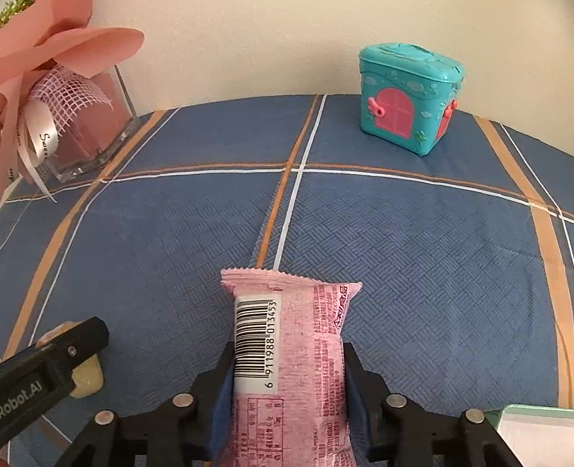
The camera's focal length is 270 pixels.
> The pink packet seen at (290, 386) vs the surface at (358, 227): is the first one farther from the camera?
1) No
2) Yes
1) No
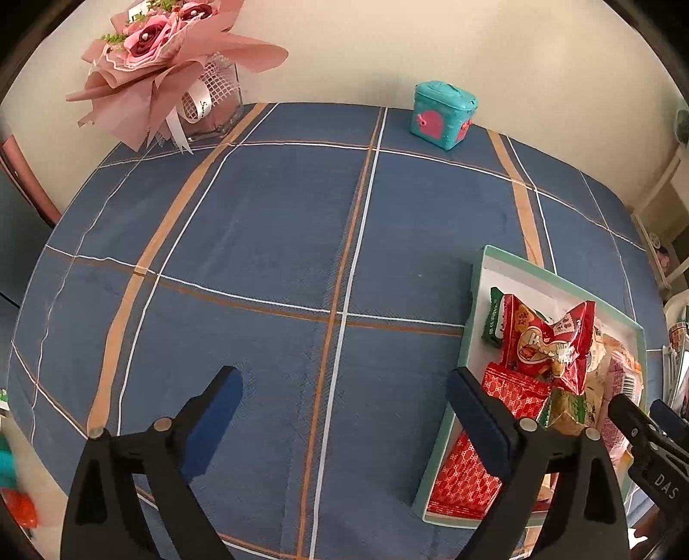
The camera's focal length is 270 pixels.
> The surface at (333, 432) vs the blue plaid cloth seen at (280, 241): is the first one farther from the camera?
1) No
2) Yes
1) No
